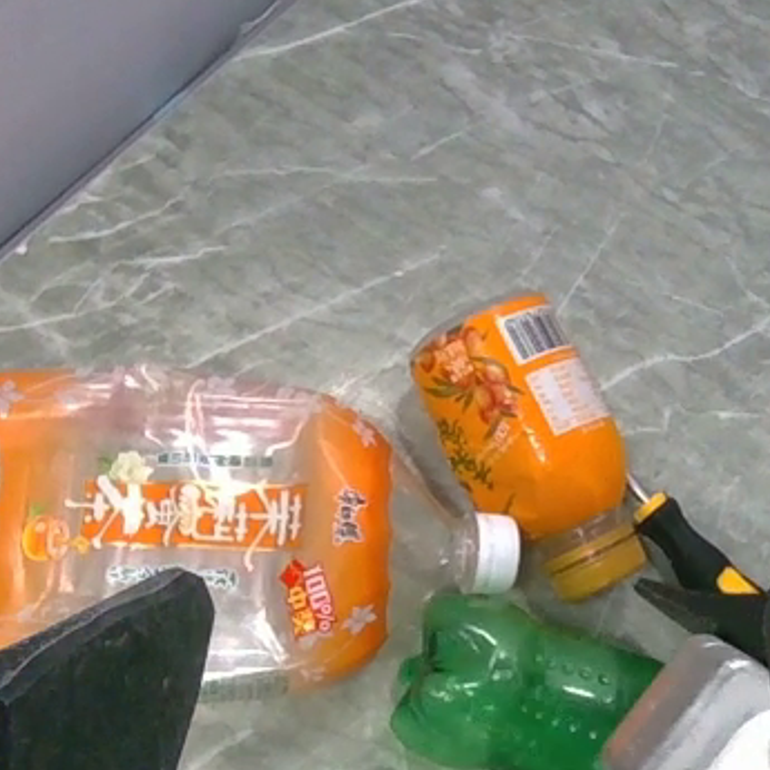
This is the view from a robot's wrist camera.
> Bucketing x into two bins where bin 0 is the left half, which does the green bottle at [516, 688] fall in, column 0 or column 1?
column 1
> Suppose a haze effect is added that grows stronger toward the top of the picture; which of the green bottle at [516, 688] or the small orange bottle at [516, 409] looks hazier?
the small orange bottle
> Moving sideways at a steady speed, the small orange bottle at [516, 409] would exit the picture quickest by heading which way, left or right?
right
> If you guide a person sharing the camera's view toward the small orange bottle at [516, 409] by clock directions, with 12 straight ahead, is it closer to 3 o'clock or 9 o'clock?
3 o'clock
